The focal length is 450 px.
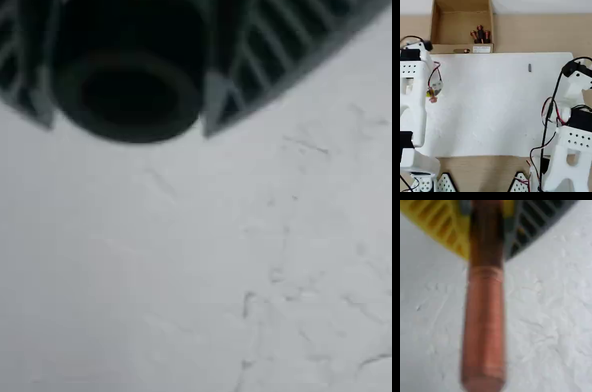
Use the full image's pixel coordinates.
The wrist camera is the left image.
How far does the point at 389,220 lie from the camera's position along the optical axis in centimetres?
20.0

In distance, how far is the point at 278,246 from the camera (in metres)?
0.215

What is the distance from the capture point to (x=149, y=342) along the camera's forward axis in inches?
9.36

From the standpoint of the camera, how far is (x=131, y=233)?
0.236 m

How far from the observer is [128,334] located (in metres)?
0.240

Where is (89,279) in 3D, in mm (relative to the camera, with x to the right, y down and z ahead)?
(-56, 44, 244)

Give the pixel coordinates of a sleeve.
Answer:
(127, 93)

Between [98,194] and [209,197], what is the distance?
0.059 meters

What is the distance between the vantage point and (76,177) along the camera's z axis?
24.2 centimetres

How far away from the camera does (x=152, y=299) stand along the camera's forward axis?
0.236 m

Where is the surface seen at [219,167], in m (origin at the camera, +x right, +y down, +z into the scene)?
(0.012, -0.014, 0.221)

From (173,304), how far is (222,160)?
78mm

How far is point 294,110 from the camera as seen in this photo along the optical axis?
209 millimetres

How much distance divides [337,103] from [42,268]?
0.573 ft

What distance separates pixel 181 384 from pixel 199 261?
0.217ft
